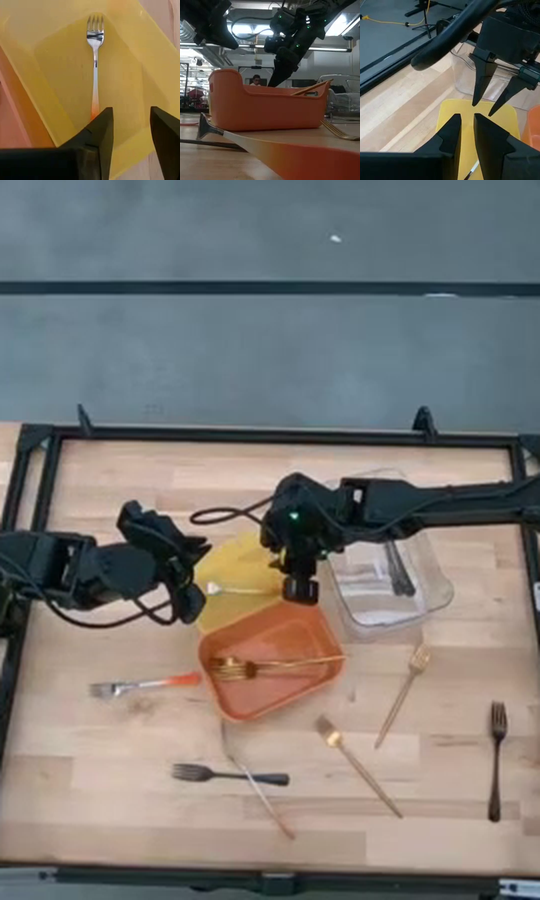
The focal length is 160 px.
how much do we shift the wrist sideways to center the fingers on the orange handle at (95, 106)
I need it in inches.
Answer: 1.3 inches left
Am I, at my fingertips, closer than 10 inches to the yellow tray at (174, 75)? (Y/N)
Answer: Y
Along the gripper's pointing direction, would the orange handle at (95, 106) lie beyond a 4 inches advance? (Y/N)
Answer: N
